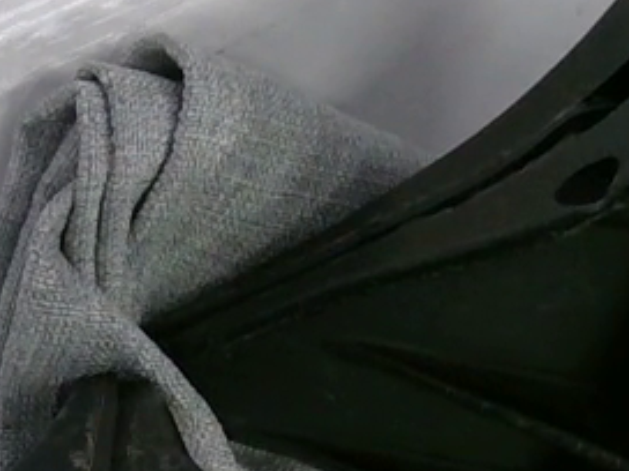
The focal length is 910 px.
range to point (625, 12): 6 inches.
point (15, 386) range from camera: 5 inches.
range to point (267, 315): 6 inches.
point (484, 455) camera range: 6 inches.
viewer distance to point (33, 121): 6 inches.
estimated depth of point (551, 282): 5 inches.
camera-to-point (267, 400) distance: 6 inches.
line length point (267, 400) to point (551, 282): 2 inches.
